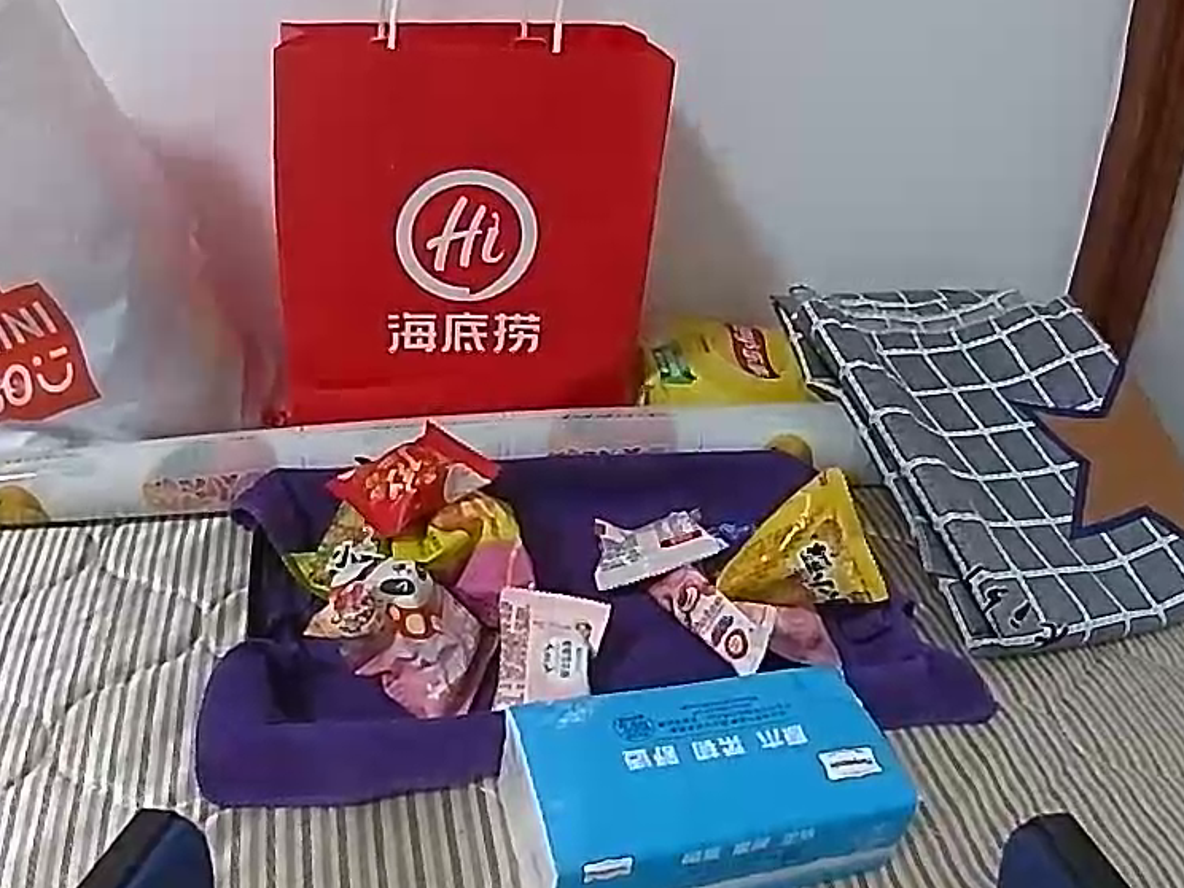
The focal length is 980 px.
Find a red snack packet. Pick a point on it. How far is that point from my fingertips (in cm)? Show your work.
Where the fingertips would meet: at (604, 801), depth ≈ 13.1 cm
Red snack packet: at (405, 484), depth ≈ 46.9 cm
Ahead = object depth - fingertip depth = 46.9 - 13.1 = 33.8 cm
Right of the fingertips ≈ -9.8 cm
Down from the fingertips ≈ -6.5 cm
Straight-line distance = √(ahead² + right² + down²) = √(33.8² + (-9.8)² + (-6.5)²) = 35.8 cm
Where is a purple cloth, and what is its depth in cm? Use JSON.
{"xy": [290, 721], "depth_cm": 42.9}
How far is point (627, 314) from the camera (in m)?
0.610
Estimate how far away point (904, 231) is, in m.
0.755
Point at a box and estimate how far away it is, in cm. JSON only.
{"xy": [643, 807], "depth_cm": 35.9}
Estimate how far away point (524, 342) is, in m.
0.609
